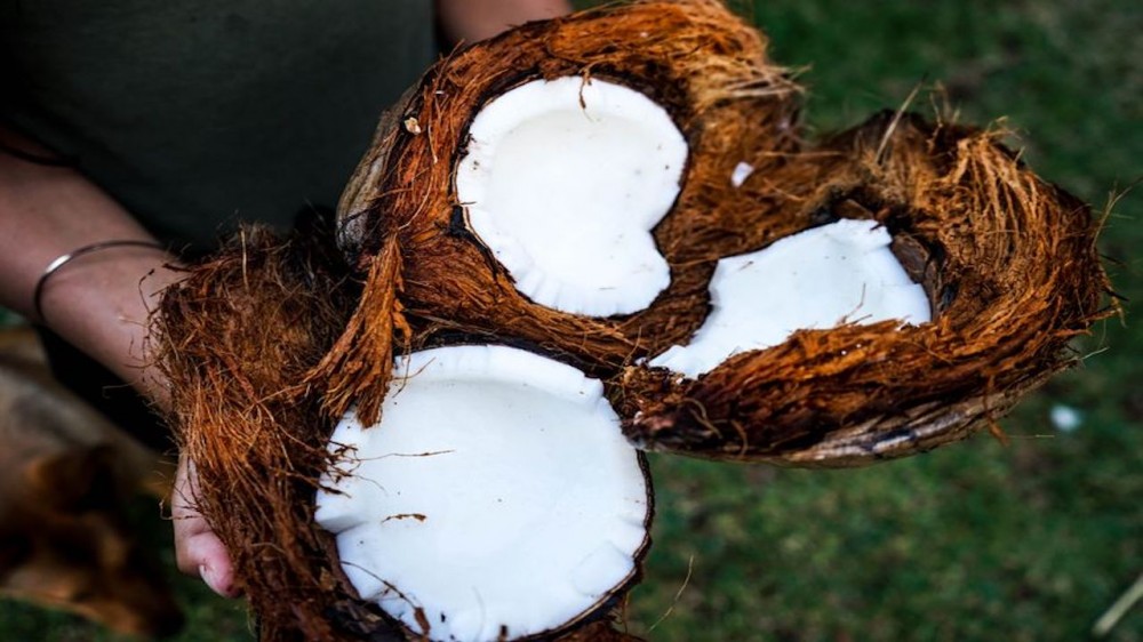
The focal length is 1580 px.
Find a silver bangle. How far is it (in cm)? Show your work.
Pixel: (77, 255)
Endpoints: (32, 294), (156, 241)
Apparent span = sqrt((156 - 32)^2 + (294 - 241)^2) = 135 px
True span ≈ 5.3 cm
Depth = focal length * true span / apparent span = 1580 * 5.3 / 135 = 62.0 cm
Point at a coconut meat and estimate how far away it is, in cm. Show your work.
Pixel: (800, 293)
Endpoints: (652, 361), (896, 261)
Apparent span = sqrt((896 - 652)^2 + (361 - 261)^2) = 264 px
True span ≈ 10.2 cm
Depth = focal length * true span / apparent span = 1580 * 10.2 / 264 = 61.0 cm
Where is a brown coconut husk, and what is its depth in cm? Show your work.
Pixel: (887, 370)
Endpoints: (654, 449), (1069, 195)
Apparent span = sqrt((1069 - 654)^2 + (449 - 195)^2) = 487 px
True span ≈ 17.4 cm
Depth = focal length * true span / apparent span = 1580 * 17.4 / 487 = 56.5 cm
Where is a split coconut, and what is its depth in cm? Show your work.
Pixel: (407, 487)
Endpoints: (160, 346), (626, 586)
Apparent span = sqrt((626 - 160)^2 + (586 - 346)^2) = 524 px
True span ≈ 18.9 cm
Depth = focal length * true span / apparent span = 1580 * 18.9 / 524 = 57.0 cm
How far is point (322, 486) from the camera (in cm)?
55.5
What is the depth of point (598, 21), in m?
0.609
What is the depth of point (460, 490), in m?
0.572
